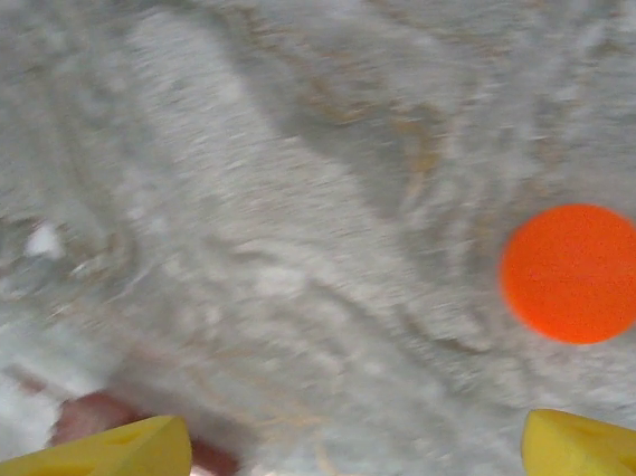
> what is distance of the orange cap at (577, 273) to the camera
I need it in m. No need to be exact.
0.16
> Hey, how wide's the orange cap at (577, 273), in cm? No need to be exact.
5
